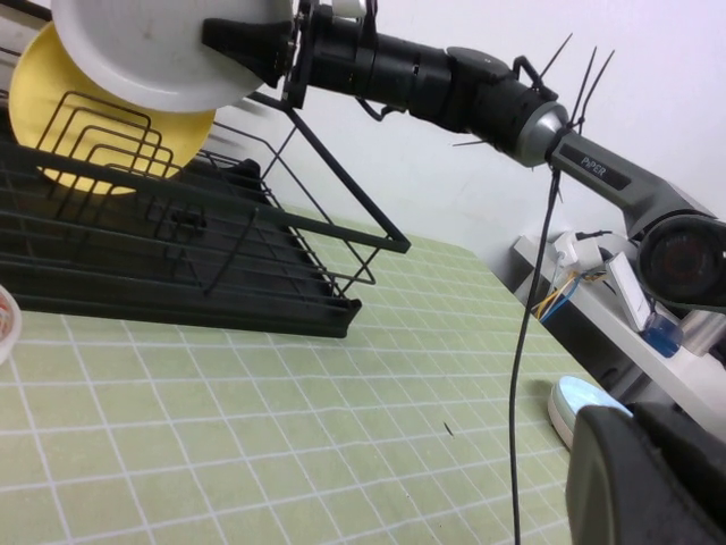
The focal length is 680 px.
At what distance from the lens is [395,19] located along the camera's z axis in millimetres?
930

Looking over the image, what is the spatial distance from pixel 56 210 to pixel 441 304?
1.829ft

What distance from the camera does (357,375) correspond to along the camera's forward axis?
2.338 ft

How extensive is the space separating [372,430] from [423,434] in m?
0.071

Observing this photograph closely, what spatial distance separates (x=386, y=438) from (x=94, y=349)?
0.274 m

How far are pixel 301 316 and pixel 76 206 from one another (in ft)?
0.786

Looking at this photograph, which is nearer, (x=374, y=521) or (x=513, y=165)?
(x=374, y=521)

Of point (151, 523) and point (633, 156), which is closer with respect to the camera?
point (151, 523)

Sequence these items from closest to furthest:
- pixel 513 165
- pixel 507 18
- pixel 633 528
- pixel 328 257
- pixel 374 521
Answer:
pixel 633 528
pixel 374 521
pixel 328 257
pixel 507 18
pixel 513 165

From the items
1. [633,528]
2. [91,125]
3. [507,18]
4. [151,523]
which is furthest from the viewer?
[507,18]

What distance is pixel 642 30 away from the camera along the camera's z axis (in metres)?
1.216

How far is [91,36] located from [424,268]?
0.646 metres

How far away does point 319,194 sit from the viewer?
106.6cm

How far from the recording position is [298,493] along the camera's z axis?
0.523 meters

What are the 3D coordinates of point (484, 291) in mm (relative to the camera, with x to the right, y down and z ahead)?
(216, 17, 1174)

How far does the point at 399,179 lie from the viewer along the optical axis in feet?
3.825

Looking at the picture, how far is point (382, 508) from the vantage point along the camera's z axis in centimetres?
56.5

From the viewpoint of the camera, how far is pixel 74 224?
578 millimetres

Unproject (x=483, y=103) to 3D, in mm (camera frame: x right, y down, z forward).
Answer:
(108, -155, 598)

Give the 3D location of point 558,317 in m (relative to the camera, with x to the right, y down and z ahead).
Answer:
(0.452, 0.081, 1.557)

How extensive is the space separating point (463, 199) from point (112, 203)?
751 millimetres

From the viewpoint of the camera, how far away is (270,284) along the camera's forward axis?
0.734 meters

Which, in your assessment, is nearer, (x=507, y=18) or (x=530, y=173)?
(x=507, y=18)
